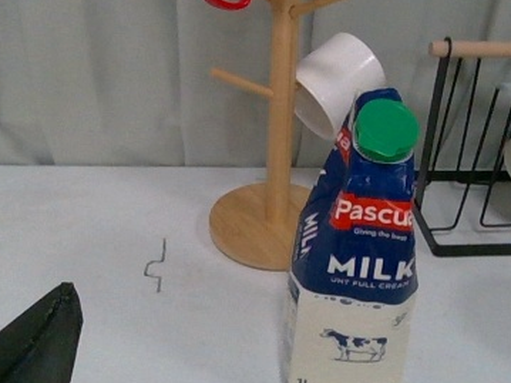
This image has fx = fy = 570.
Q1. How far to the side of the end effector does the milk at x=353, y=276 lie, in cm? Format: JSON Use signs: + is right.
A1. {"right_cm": 4.5}

